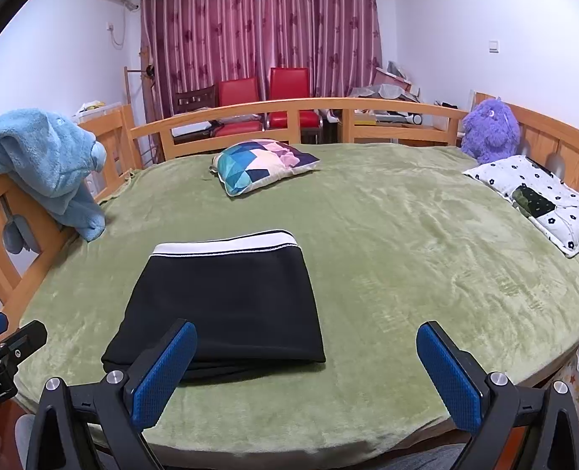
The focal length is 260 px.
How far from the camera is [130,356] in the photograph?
0.974 feet

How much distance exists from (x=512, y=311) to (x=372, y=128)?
1105 mm

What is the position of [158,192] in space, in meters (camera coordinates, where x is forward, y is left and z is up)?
(0.937, 0.522, 0.172)

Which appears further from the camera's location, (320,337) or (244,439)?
(320,337)

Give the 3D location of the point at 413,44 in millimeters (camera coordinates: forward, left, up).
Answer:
(1736, -1106, 1812)

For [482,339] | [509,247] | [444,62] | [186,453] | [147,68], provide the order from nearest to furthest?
[186,453] → [482,339] → [509,247] → [444,62] → [147,68]

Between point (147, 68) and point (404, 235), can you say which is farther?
point (147, 68)

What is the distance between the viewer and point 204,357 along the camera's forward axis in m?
0.308

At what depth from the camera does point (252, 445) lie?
0.249 meters

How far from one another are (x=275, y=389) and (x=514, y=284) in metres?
0.529

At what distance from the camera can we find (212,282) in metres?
0.423

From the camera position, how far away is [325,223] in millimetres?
656

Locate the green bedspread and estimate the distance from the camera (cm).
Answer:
(407, 264), 49.8 cm

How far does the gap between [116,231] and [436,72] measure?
7.597 feet

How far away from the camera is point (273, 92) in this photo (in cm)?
205.9

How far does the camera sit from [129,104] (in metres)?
1.064

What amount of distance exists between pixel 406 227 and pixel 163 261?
574 millimetres

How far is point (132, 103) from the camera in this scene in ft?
6.553
